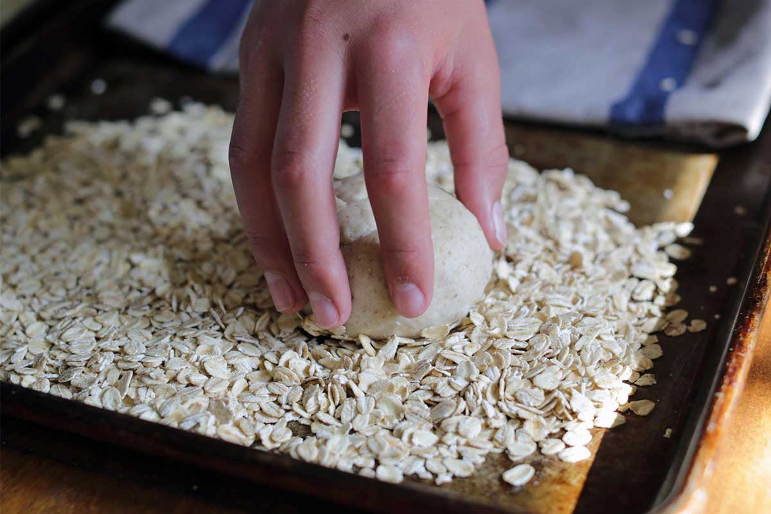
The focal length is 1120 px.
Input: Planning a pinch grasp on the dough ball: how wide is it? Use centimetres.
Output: ~4.8 cm
